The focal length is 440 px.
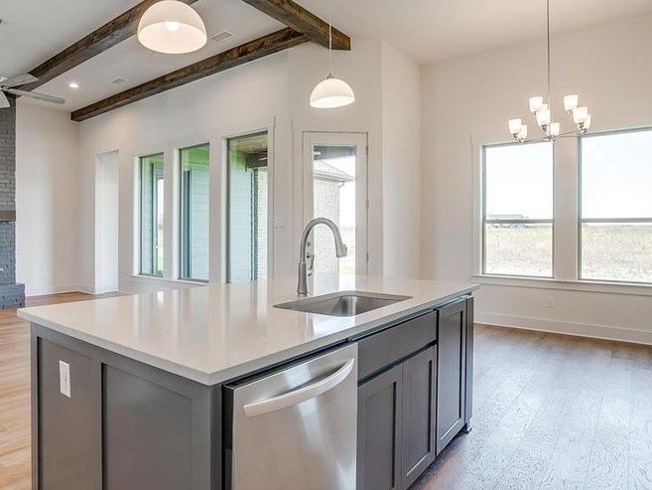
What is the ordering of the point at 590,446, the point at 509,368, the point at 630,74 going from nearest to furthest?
the point at 590,446, the point at 509,368, the point at 630,74

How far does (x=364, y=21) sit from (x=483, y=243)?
2.98 m

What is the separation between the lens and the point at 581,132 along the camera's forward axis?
4.68 m

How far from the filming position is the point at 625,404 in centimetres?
322

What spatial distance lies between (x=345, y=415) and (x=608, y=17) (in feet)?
17.1

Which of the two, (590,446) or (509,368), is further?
(509,368)

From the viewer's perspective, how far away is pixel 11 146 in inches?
253

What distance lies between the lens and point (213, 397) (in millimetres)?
1045

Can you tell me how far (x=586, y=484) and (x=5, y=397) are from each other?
3492 millimetres

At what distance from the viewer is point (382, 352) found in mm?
1716

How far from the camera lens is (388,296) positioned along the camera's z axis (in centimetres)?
228

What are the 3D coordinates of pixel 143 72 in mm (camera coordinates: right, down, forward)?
(-2509, -2365, 5816)

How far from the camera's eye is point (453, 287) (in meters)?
2.60

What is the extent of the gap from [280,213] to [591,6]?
3688mm

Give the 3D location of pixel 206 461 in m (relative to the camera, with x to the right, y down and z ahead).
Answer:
(-0.29, 0.52, 1.05)

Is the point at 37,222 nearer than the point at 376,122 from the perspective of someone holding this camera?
No

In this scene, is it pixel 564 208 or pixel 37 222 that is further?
pixel 37 222

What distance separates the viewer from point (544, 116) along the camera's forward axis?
4.38 meters

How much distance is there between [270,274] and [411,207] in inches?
78.4

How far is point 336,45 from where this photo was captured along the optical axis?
480 cm

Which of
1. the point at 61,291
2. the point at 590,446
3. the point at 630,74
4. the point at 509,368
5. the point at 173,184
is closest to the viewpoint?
the point at 590,446

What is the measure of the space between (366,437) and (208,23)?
4293mm

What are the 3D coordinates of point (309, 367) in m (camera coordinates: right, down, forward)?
(-0.05, 0.36, 1.31)
